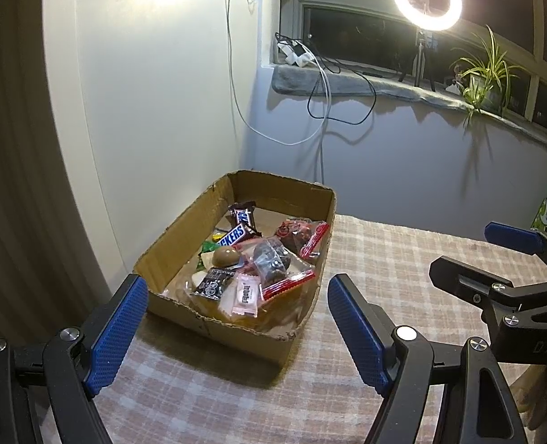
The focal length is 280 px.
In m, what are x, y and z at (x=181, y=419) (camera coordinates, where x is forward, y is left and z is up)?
(0.184, 0.071, -0.172)

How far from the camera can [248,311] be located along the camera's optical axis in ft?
0.774

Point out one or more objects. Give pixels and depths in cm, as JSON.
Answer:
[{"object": "pink sachet", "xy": [245, 295], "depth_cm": 24.6}, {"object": "white cabinet", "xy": [152, 106], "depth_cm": 28.5}, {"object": "black sachet", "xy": [214, 287], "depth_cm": 25.2}]

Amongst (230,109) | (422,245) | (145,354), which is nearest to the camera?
(145,354)

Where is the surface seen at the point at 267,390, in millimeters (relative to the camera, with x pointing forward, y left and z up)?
(219, 1, -154)

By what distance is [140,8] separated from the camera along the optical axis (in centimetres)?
20.1

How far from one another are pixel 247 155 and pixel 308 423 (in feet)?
2.250

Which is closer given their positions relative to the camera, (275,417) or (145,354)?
(275,417)

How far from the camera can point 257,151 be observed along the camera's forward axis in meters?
0.846

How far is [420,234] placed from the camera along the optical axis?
17.16 inches

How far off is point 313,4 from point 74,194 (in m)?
1.488

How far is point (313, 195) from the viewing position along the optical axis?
1.353ft

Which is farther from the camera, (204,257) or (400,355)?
(204,257)

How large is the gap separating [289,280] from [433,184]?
2.424ft

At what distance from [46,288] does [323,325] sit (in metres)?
0.365

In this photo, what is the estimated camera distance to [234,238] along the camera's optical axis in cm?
34.0

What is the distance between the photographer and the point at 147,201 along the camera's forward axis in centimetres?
32.3

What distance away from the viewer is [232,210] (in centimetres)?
40.4
